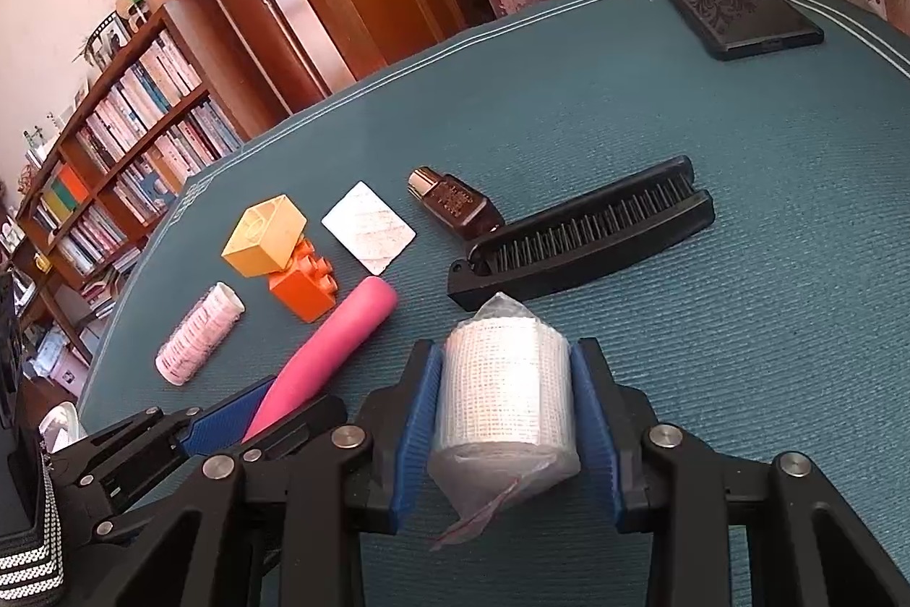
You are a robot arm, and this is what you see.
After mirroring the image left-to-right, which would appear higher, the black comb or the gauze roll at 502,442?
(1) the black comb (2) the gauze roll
1
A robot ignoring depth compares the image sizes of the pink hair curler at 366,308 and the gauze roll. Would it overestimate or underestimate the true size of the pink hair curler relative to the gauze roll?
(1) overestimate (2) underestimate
2
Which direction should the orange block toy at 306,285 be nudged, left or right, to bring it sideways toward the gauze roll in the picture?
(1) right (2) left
1
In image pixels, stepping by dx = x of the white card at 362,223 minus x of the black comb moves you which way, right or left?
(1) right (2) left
2
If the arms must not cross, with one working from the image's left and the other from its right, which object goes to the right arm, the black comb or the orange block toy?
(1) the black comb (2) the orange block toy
1
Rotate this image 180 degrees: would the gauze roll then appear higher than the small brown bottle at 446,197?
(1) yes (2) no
1
